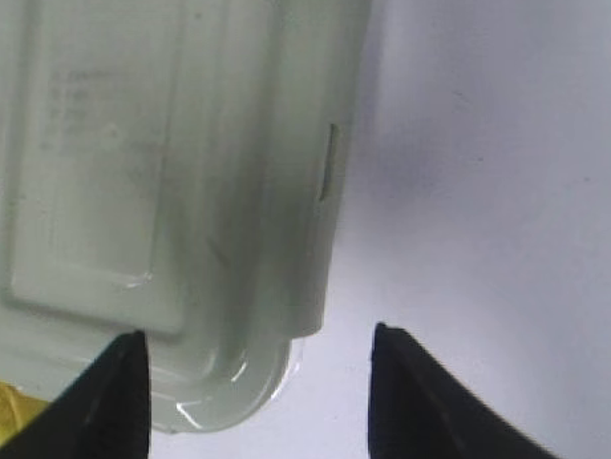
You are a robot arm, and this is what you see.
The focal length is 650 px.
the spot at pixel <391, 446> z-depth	10.4 cm
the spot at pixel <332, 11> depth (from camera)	15.0 cm
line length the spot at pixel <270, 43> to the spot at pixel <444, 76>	6.8 cm
